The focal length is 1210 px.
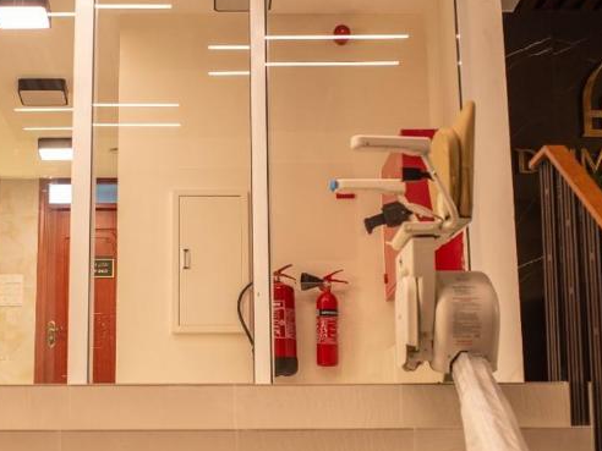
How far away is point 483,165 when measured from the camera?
6647 mm

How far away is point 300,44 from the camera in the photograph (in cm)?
695

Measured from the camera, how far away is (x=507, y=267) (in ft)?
21.5

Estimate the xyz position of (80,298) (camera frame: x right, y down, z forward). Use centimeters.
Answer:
(-118, 39, 640)

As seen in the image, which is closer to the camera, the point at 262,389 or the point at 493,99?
the point at 262,389

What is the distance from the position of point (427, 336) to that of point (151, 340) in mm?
2372

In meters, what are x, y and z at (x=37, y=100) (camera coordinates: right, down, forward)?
(-1.66, -0.79, 7.50)

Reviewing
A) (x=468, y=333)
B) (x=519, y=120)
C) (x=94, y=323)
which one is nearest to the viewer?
(x=468, y=333)

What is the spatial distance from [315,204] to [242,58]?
95cm

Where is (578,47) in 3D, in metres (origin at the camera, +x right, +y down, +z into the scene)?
(1.82, -1.17, 8.15)

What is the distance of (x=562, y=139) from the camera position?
313 inches

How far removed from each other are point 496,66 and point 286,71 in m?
1.16

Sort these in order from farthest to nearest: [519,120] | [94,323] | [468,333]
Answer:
[519,120] > [94,323] > [468,333]

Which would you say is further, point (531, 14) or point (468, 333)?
point (531, 14)

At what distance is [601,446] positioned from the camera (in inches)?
180

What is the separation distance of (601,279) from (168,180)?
2.78 m

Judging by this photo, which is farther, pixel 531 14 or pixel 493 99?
pixel 531 14

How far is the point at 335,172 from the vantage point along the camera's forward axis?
6818 mm

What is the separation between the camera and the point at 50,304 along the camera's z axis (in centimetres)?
774

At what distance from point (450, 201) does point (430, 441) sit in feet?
2.92

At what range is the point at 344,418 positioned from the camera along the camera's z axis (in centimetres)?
485

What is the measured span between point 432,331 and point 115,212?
255 cm

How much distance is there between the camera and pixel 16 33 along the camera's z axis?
7.03m
